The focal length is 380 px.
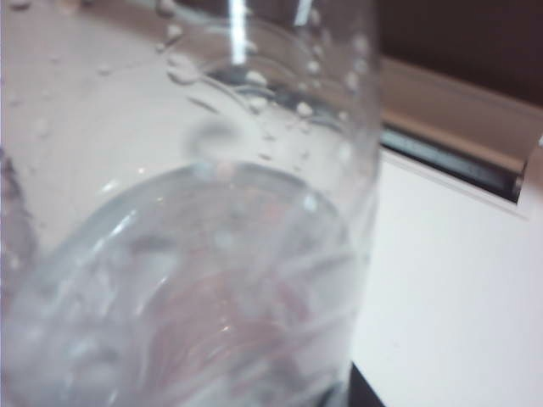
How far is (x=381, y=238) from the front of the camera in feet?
0.965

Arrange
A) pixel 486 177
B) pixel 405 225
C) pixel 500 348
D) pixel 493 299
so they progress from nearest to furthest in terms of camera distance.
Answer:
1. pixel 500 348
2. pixel 493 299
3. pixel 405 225
4. pixel 486 177

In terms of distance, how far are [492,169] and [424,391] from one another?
26.7 centimetres

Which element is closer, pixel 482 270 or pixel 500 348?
pixel 500 348

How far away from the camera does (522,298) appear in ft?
0.878

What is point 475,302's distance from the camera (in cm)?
26.0

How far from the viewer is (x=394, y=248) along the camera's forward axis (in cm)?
28.8

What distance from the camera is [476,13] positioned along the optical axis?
385 millimetres

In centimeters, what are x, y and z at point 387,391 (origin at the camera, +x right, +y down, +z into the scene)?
(5.9, 10.1, 20.7)

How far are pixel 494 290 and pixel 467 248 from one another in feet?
0.129

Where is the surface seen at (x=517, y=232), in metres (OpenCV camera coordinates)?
(0.200, 0.025, 0.321)

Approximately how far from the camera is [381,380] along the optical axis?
211 mm

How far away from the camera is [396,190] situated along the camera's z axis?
34.5 centimetres

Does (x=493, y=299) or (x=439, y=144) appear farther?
(x=439, y=144)

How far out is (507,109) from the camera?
1.286 feet

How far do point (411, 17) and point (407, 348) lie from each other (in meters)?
0.350

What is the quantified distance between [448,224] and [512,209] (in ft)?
0.247
